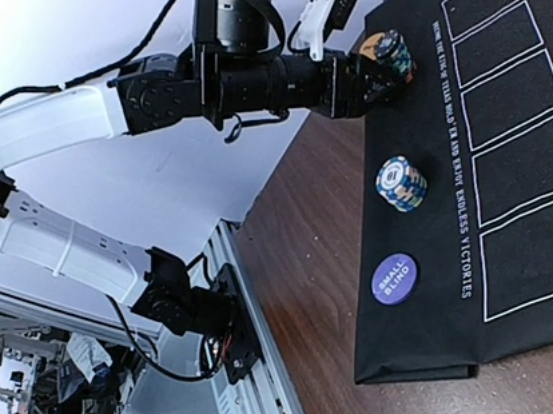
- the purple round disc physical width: 1.8 inches
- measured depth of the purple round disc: 15.3 inches
